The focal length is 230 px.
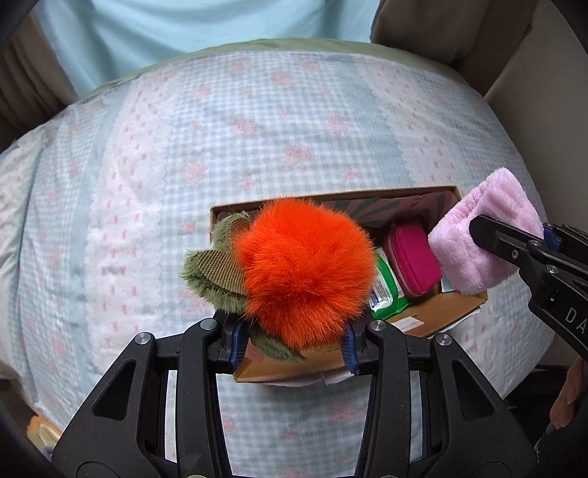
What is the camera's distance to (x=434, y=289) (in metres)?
0.29

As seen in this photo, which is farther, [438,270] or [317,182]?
[317,182]

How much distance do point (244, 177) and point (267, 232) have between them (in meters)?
0.27

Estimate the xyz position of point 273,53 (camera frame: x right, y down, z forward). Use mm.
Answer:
(-52, -424, 440)

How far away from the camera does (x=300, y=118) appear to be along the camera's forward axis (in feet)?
1.25

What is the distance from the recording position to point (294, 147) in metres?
0.36

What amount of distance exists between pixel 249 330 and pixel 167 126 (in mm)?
431

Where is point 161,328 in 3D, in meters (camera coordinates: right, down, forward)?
(-0.189, 0.147, 0.258)

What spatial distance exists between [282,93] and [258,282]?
0.43 metres

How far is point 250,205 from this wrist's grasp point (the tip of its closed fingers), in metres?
0.12

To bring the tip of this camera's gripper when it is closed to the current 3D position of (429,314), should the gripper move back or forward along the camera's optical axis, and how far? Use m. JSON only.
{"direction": "forward", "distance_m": 0.096}

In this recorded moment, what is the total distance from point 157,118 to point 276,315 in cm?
47.6

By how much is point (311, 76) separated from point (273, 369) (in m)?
0.52

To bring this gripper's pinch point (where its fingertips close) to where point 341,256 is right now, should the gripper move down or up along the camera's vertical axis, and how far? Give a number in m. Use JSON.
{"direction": "up", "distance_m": 0.023}

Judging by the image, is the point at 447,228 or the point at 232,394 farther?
the point at 232,394

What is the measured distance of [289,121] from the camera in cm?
37.4

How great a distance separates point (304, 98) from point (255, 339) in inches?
16.97

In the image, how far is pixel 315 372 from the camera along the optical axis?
0.17 m

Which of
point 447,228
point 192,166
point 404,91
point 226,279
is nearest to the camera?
point 226,279

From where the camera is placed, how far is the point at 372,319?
0.270 feet

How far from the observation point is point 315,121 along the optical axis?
38.0cm

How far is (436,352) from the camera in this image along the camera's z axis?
5.9 centimetres

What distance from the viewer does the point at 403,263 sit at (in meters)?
0.27

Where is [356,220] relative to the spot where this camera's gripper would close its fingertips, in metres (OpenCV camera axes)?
(0.081, -0.041, 0.158)

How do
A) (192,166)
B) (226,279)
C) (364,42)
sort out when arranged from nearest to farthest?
(226,279) < (192,166) < (364,42)

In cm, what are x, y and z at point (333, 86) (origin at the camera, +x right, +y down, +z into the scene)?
(8.4, -29.8, 41.6)

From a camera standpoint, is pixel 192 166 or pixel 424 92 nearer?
pixel 192 166
